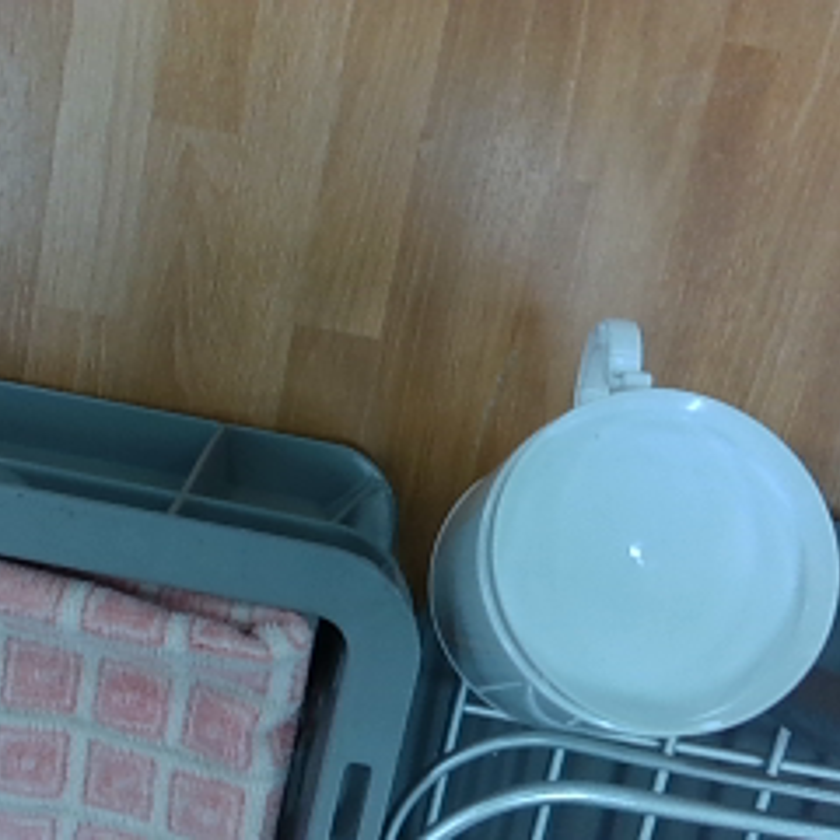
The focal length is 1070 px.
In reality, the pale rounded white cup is 67 millimetres wide.
